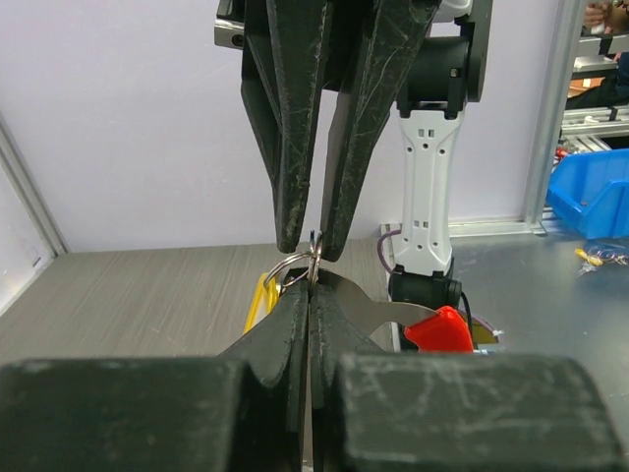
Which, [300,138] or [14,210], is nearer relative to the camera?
[300,138]

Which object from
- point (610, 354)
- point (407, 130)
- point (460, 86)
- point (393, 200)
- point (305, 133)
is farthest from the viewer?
point (393, 200)

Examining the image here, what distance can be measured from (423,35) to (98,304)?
31.52 inches

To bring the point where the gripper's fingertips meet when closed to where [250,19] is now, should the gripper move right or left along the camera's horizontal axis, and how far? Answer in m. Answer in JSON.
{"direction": "left", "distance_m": 0.020}

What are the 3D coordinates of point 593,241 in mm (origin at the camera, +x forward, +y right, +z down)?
(758, 501, 10)

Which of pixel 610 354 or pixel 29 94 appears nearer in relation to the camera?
pixel 610 354

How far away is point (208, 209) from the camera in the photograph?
0.88 m

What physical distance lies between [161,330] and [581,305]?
66.1cm

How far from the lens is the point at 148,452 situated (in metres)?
0.03

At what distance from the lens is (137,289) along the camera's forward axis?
79.9cm

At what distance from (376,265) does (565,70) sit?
44.8 centimetres

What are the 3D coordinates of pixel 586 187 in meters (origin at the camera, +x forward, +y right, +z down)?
(0.843, 0.543, -0.097)

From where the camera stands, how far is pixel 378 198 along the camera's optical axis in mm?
845

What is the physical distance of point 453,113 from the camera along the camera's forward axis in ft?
1.39

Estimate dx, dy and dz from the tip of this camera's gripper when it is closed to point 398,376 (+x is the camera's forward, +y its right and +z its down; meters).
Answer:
(-0.116, 0.009, -0.008)

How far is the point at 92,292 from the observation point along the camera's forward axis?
0.81m

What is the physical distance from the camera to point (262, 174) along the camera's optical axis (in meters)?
0.83

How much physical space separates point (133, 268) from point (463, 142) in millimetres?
686

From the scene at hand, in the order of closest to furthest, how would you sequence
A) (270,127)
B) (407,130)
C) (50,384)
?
1. (50,384)
2. (270,127)
3. (407,130)

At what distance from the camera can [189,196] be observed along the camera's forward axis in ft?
2.84

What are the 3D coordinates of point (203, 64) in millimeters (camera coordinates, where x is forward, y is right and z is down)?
(724, -189, -293)

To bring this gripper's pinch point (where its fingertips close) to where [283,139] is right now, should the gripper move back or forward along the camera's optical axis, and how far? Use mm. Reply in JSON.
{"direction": "back", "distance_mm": 22}

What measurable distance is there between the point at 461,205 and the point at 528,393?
0.86 meters

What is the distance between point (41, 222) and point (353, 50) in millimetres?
973

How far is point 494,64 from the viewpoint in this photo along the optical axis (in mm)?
701

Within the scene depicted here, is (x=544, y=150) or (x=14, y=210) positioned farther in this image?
(x=14, y=210)

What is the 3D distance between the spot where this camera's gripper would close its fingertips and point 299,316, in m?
0.04
